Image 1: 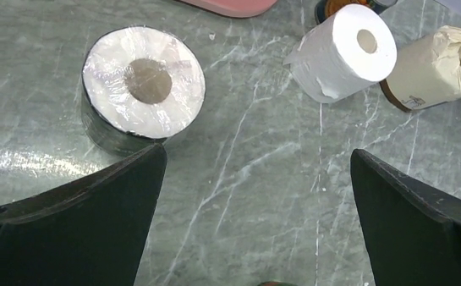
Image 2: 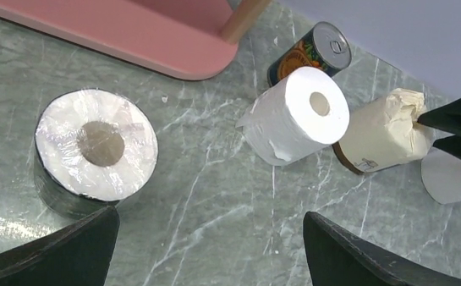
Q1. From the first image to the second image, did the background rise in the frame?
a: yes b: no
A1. b

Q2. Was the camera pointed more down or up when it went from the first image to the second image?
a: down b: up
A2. b

